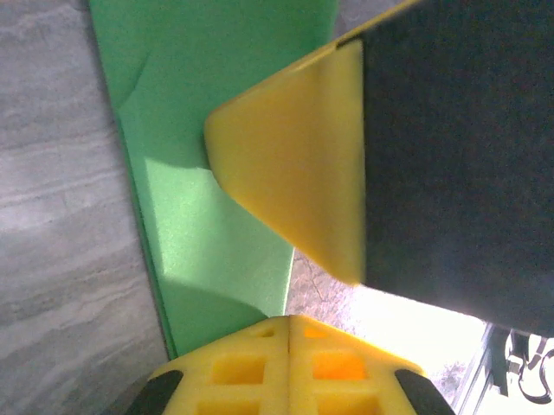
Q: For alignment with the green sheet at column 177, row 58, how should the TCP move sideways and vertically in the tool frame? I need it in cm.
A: left: 2.2 / up: 7.0
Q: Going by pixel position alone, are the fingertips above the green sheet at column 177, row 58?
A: no
